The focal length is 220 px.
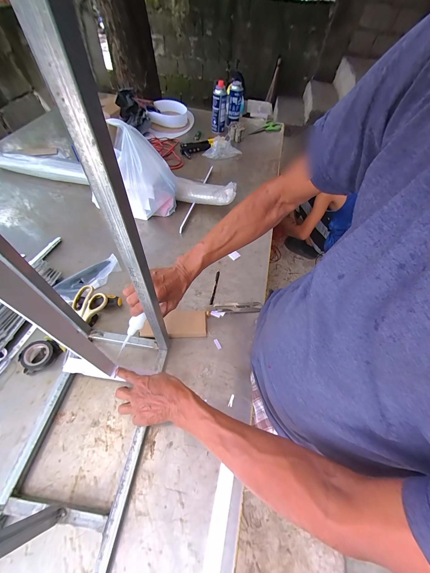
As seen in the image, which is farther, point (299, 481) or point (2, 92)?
point (2, 92)

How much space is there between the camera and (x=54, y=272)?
60.7 centimetres

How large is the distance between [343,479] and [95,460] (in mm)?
407

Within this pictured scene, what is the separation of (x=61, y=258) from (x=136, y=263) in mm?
520

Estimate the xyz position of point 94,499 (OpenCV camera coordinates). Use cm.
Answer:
(-20.3, 36.1, 37.7)

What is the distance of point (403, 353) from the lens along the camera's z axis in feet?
0.602

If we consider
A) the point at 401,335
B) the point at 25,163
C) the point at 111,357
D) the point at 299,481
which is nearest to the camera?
the point at 401,335

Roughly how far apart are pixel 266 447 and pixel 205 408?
4.13 inches

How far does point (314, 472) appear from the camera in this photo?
249 millimetres

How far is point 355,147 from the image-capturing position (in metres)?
0.257

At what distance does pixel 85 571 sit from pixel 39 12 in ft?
1.982

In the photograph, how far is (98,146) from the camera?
154 mm

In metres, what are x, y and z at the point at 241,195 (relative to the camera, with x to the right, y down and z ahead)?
(0.107, -0.380, 0.935)

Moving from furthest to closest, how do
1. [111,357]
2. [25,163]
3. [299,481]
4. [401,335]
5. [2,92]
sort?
[2,92]
[25,163]
[111,357]
[299,481]
[401,335]

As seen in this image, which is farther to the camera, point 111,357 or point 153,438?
point 111,357

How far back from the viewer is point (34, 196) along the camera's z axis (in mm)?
791

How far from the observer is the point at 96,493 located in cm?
38.2

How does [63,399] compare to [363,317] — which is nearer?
[363,317]

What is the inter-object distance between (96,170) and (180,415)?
349 millimetres

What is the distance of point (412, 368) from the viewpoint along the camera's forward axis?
0.577 feet

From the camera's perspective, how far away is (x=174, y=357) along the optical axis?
516 mm

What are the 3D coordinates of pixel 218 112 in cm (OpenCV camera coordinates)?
(1.8, -83.0, 107.2)

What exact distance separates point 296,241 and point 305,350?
1.581 m
